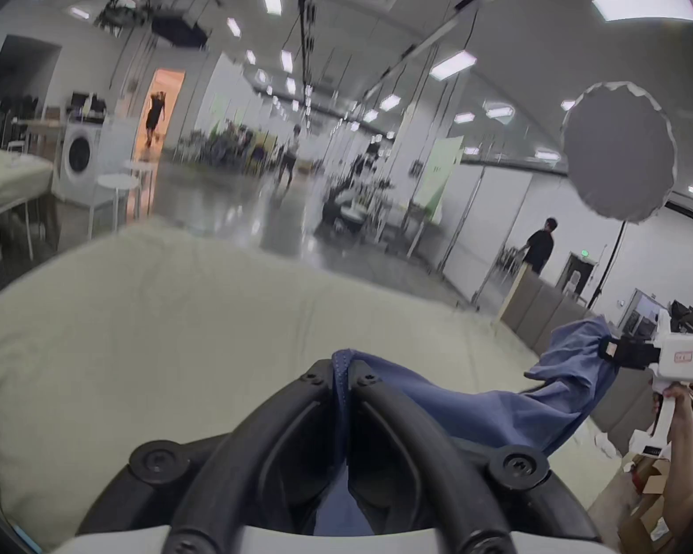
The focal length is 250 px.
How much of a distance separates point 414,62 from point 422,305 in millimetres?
7086

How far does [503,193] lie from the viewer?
8.889 feet

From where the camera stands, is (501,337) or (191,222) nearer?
(501,337)

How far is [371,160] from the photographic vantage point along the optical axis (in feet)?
12.47

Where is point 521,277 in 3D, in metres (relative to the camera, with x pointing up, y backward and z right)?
(-0.022, -1.280, 1.055)

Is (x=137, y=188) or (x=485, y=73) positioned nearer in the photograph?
(x=137, y=188)

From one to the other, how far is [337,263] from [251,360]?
220.4 cm

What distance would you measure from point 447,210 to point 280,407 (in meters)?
4.37

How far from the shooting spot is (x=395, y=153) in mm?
5638

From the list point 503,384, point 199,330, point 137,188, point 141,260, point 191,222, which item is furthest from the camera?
point 191,222

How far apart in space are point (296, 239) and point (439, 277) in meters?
2.26

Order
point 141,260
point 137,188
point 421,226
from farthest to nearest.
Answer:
1. point 421,226
2. point 137,188
3. point 141,260

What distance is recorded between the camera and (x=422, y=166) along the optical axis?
18.931 feet

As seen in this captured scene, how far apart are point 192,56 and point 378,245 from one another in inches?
274.16

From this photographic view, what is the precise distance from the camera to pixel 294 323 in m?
0.69

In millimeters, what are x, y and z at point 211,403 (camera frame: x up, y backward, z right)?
(-227, -365, -233)

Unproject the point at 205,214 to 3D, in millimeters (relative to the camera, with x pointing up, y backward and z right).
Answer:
(712, -2574, -1659)

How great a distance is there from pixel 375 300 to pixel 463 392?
505 millimetres

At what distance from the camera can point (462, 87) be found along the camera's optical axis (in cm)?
489.4

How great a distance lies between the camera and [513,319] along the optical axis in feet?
4.15

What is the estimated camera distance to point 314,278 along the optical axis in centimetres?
100.3

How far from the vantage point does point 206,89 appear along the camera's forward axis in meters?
4.56

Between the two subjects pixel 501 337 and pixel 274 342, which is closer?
pixel 274 342
